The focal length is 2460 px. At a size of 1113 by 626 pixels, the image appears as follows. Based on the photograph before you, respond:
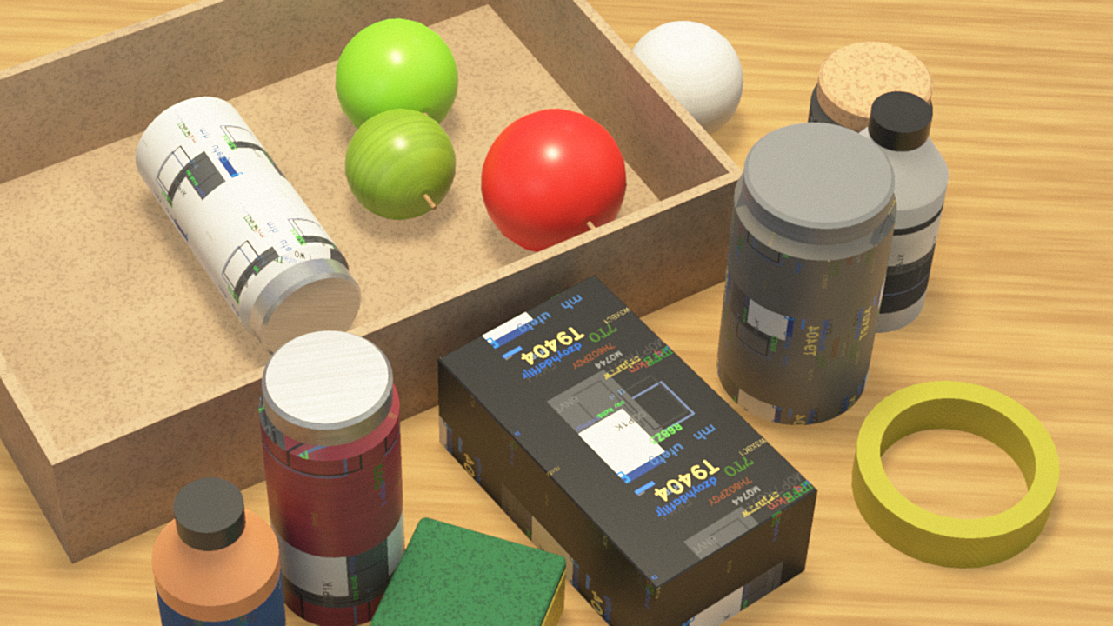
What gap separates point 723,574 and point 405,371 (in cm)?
19.6

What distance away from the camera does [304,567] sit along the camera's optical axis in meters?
1.113

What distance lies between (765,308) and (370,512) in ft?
0.731

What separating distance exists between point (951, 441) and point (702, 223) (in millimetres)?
168

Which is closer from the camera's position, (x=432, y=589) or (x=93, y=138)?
(x=432, y=589)

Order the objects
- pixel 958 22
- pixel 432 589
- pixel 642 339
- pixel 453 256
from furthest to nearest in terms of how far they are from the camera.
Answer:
pixel 958 22 > pixel 453 256 > pixel 642 339 > pixel 432 589

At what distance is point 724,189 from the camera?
125.1 cm

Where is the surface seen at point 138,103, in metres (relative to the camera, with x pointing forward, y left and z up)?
(1.353, 0.230, 0.116)

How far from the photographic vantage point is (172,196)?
1.275 metres

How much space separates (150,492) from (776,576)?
29.9 centimetres

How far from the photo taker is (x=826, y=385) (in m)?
1.213

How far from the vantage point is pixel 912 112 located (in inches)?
47.49

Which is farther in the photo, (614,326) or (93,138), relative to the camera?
(93,138)

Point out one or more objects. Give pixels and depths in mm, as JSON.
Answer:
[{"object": "bottle", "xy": [217, 562], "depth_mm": 1055}, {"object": "jar", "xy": [246, 223], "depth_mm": 1239}]

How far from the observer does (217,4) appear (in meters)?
1.336

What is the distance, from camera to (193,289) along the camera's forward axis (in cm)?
128.9

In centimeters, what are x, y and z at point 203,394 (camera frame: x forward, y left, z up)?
(114.7, 16.5, -3.8)

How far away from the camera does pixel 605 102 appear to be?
135.6cm
